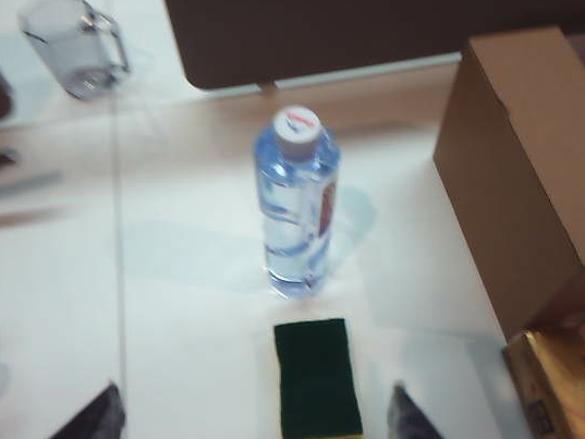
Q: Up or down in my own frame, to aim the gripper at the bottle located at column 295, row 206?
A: down
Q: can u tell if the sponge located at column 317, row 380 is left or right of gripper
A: right
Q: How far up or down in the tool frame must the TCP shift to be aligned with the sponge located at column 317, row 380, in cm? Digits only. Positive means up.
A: -27.5
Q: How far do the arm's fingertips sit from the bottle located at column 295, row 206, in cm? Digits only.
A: 27.1
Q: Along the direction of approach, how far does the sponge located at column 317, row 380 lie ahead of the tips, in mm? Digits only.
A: 250
